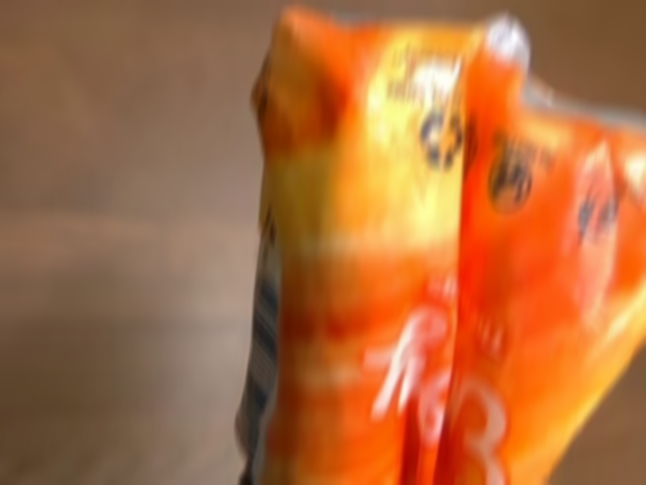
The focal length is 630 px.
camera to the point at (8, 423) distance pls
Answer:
41.9 cm
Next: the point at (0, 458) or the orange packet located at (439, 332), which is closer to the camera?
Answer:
the orange packet located at (439, 332)
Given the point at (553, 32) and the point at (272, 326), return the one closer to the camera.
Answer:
the point at (272, 326)
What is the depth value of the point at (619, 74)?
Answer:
59.3 cm
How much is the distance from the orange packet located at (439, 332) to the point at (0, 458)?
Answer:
43.7 cm
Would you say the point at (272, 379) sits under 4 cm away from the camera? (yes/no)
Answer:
no
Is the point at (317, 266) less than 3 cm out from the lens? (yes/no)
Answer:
no
